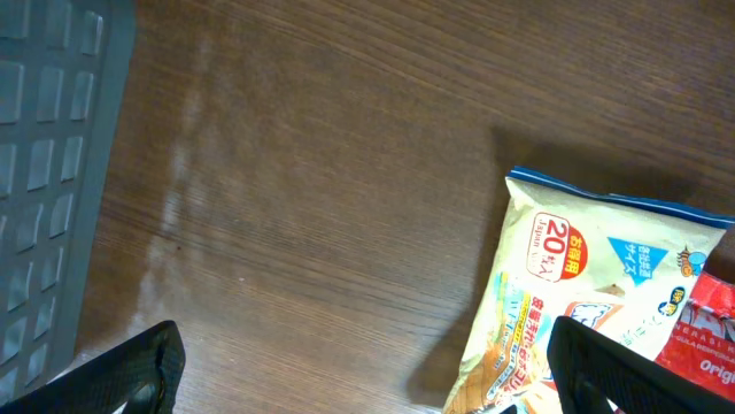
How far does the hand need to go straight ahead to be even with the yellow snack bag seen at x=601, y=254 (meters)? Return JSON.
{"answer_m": 0.110}
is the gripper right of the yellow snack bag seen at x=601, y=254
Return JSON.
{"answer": false}
